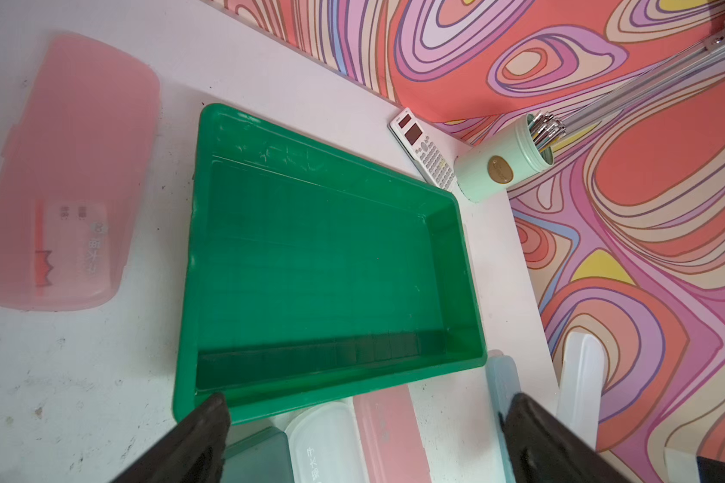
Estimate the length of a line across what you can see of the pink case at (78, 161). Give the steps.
True size: about 21.9 cm
Opposite edges: (31, 311), (114, 48)
Size in the image = sqrt((114 - 31)^2 + (311 - 48)^2) = 276 px
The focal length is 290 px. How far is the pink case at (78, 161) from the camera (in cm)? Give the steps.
Distance = focal length * true size / size in the image = 290 * 21.9 / 276 = 23.0 cm
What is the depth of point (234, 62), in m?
0.354
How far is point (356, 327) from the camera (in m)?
0.351
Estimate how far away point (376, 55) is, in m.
0.490
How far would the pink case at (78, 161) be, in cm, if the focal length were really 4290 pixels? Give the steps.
Distance = focal length * true size / size in the image = 4290 * 21.9 / 276 = 340.4 cm
